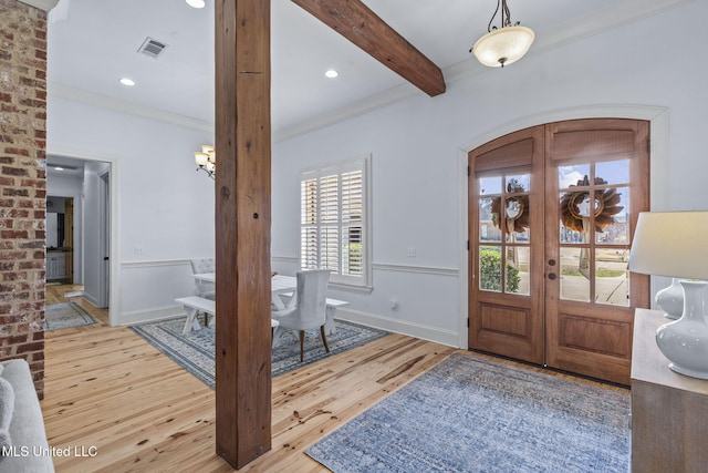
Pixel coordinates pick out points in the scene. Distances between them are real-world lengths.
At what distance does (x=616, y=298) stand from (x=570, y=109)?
1.66 m

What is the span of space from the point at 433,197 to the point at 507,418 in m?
2.29

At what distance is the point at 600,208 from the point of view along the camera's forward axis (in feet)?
9.20

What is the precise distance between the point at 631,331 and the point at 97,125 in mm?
6222

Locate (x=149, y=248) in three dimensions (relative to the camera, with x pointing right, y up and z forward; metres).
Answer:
(-2.96, -0.18, 4.82)

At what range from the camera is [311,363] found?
318 cm

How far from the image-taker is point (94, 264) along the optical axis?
606cm

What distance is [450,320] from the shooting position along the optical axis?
3656 mm

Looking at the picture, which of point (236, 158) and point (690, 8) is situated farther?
point (690, 8)

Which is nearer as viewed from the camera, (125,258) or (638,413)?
(638,413)

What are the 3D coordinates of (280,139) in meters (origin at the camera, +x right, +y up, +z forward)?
(-1.28, 1.70, 5.79)

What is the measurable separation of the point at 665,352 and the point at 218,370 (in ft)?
6.84

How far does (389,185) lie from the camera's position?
4219mm

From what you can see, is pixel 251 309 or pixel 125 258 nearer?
pixel 251 309

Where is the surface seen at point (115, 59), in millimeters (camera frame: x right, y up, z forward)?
(-2465, 1830, 3432)

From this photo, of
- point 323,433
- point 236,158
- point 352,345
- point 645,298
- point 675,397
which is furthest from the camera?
point 352,345

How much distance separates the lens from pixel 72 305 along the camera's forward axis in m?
5.84

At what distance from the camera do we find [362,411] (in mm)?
2338

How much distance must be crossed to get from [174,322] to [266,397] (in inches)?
134

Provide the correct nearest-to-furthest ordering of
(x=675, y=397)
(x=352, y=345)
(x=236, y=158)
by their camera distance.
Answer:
(x=675, y=397) → (x=236, y=158) → (x=352, y=345)

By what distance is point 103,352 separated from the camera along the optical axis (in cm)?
347

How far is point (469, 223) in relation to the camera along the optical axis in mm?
3521

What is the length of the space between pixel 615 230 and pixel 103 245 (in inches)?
283
